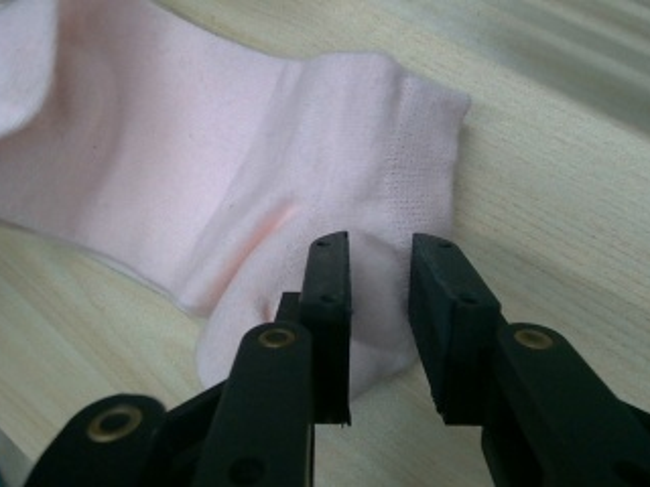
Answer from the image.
Which one is more distant from the lens: the sock at column 218, row 173 or the spot at pixel column 496, row 333? Use a full sentence.
Between the spot at pixel column 496, row 333 and the sock at column 218, row 173, the one that lies farther from the camera is the sock at column 218, row 173.
Which of the spot at pixel column 92, row 345 and the spot at pixel column 598, row 250 is at the front, depth-wise? Use a full sentence.
Comparing the spot at pixel column 92, row 345 with the spot at pixel column 598, row 250, the nearer to the camera is the spot at pixel column 598, row 250.
The spot at pixel column 474, row 309 vs the spot at pixel column 13, row 315, which is nearer the lens? Use a full sentence.
Comparing how far the spot at pixel column 474, row 309 and the spot at pixel column 13, row 315 are from the camera, the nearer is the spot at pixel column 474, row 309.
Judge whether the spot at pixel column 386, row 414 lies more than 0.23 meters away from the camera.
no
Range to the spot at pixel column 638, row 21? Roughly is fine. Use a full sentence.
The distance between the lens and the spot at pixel column 638, row 21 is 0.11 meters.
Not the pixel distance, the real one: how far is the spot at pixel column 386, row 414 from the sock at column 218, row 173? Roughly is fine. Use a full sentence.
The Euclidean distance from the spot at pixel column 386, row 414 to the sock at column 218, row 173 measures 0.08 meters.
